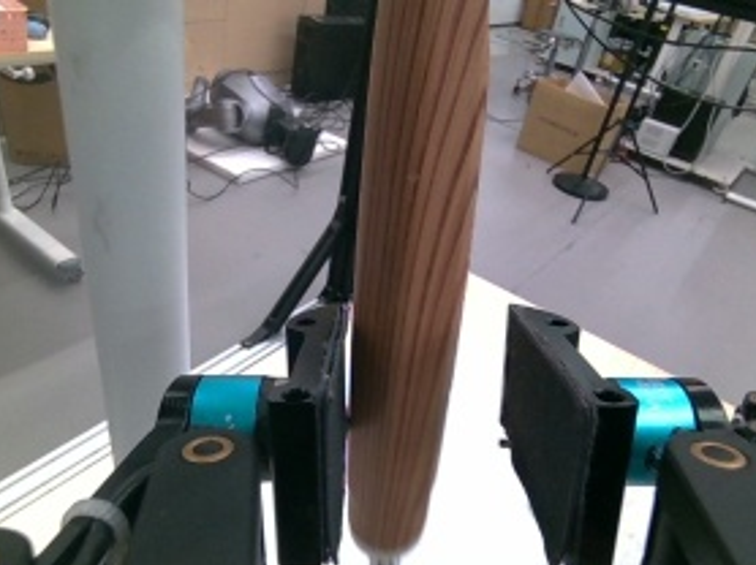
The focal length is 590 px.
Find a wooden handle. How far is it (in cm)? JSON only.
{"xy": [428, 71], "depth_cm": 7.6}
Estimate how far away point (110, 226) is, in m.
0.102
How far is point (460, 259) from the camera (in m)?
0.086
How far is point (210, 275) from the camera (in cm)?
178.9
